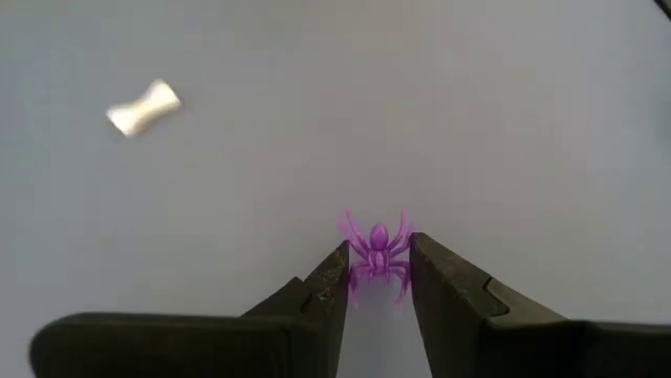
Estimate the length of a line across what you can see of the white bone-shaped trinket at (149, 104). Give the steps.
Real size ≈ 2.5 cm
Edge pixels: (115, 126), (173, 91)
Size in the image = √((173 − 115)² + (126 − 91)²) = 68 px
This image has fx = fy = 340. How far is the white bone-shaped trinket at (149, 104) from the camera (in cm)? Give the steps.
Distance from the camera = focal length × real size ÷ size in the image = 340 × 2.5 ÷ 68 = 12.5 cm
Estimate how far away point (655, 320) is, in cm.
11.9
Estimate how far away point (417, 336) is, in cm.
11.3
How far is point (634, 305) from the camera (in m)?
0.120
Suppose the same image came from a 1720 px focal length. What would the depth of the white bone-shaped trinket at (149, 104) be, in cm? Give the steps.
Distance from the camera = focal length × real size ÷ size in the image = 1720 × 2.5 ÷ 68 = 63.2 cm
